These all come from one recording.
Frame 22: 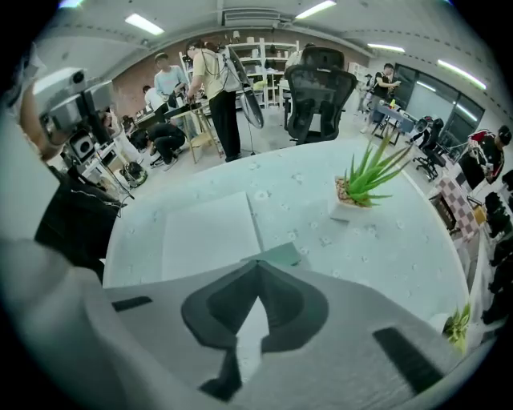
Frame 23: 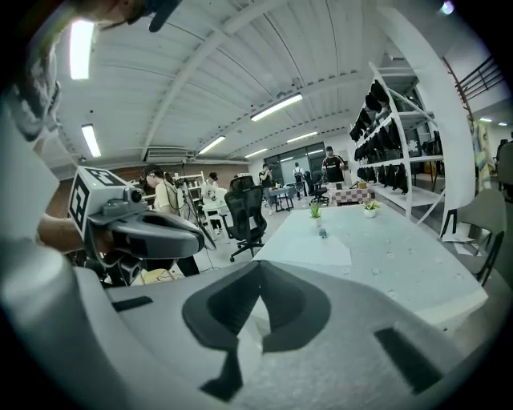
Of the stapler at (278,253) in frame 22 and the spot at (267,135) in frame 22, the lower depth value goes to the stapler at (278,253) in frame 22.
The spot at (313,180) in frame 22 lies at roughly 8.1 in from the camera.
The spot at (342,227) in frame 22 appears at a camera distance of 5.9 in.
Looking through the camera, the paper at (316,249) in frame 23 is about 14.8 in away.
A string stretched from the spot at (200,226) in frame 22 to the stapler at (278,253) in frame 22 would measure 5.0 in.
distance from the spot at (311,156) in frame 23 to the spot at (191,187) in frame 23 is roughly 188.6 in
